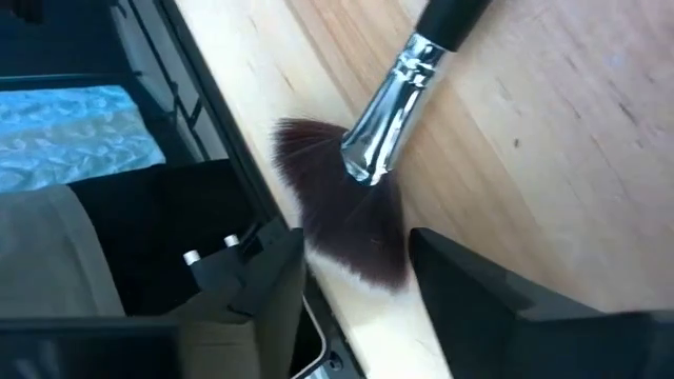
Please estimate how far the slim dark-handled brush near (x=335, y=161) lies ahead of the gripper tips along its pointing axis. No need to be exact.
Around 0.02 m
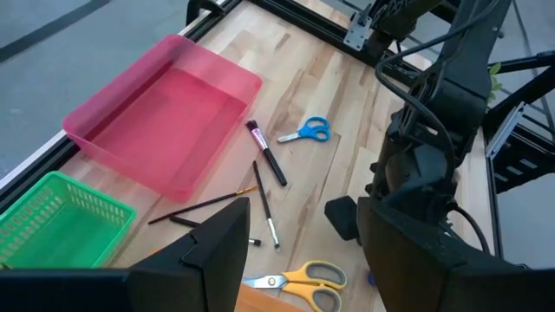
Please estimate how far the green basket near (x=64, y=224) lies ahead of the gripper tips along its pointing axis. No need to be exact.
Around 0.20 m
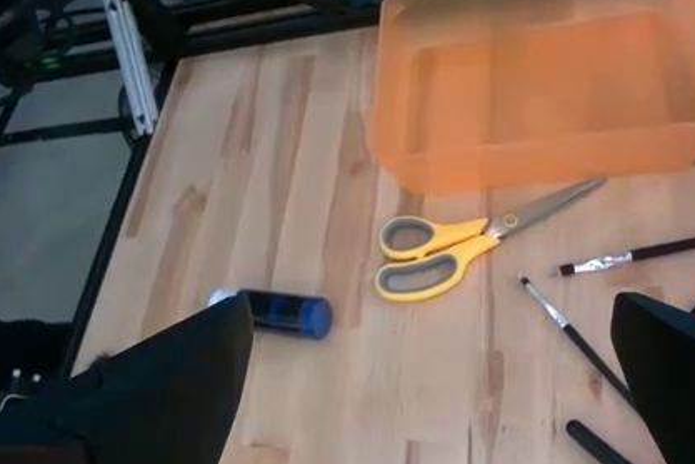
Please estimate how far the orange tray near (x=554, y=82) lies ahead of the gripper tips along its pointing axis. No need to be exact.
Around 0.40 m
